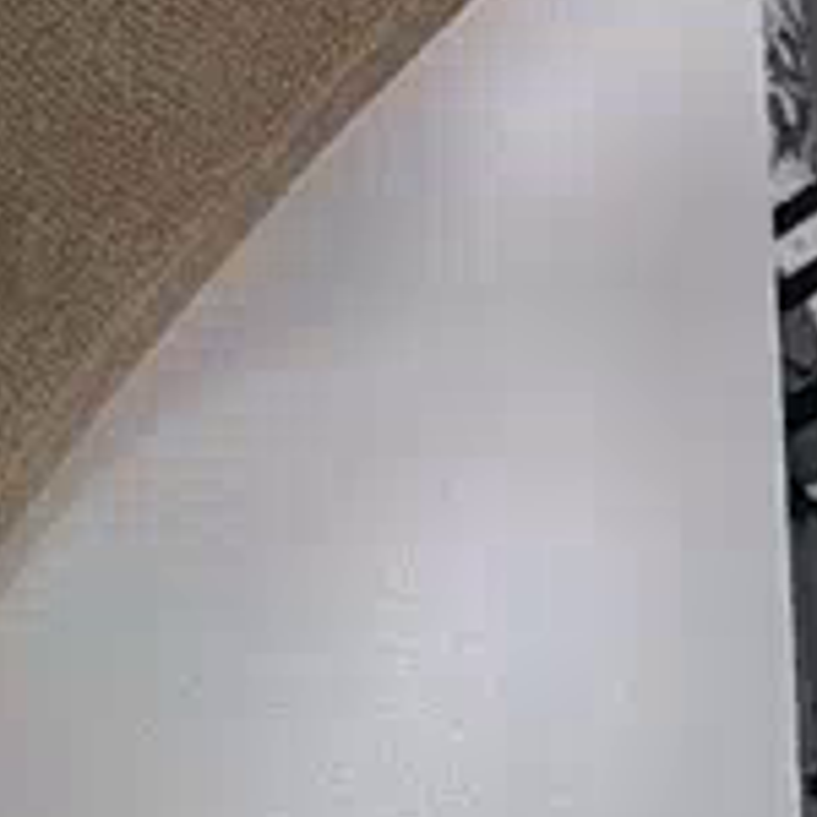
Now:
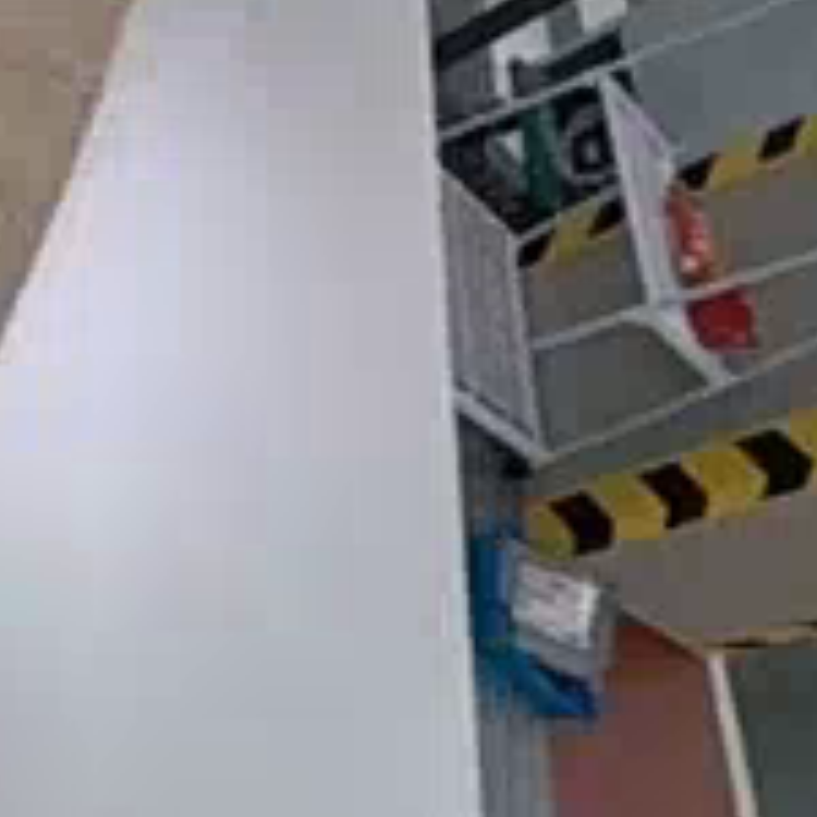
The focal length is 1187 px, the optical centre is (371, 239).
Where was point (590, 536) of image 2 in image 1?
out of view
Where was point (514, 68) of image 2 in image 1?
out of view
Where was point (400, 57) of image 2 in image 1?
[730, 416]
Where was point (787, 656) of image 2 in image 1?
out of view
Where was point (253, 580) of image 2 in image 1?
out of view
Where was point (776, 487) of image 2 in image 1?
out of view
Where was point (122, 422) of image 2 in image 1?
out of view
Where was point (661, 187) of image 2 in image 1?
out of view
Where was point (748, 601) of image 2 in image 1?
out of view
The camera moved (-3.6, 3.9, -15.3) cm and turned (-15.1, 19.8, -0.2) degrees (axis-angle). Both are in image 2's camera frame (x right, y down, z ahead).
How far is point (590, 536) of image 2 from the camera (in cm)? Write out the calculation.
In image 1: out of view, so can't triangulate
Depth: about 223.6 cm
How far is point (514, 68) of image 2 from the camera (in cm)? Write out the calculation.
In image 1: out of view, so can't triangulate
Depth: about 295.8 cm
